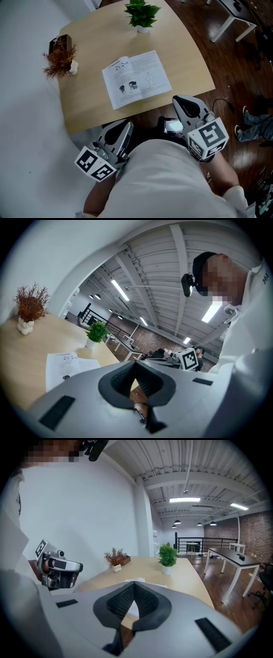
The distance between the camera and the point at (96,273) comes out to 284 cm.
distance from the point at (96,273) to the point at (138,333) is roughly 493 cm
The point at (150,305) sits 305 cm from the camera.
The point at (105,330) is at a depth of 55 cm.
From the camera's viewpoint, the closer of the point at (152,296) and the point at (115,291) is the point at (152,296).
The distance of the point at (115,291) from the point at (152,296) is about 247 cm.
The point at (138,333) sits 474 cm from the camera.
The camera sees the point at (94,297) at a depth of 427 cm.
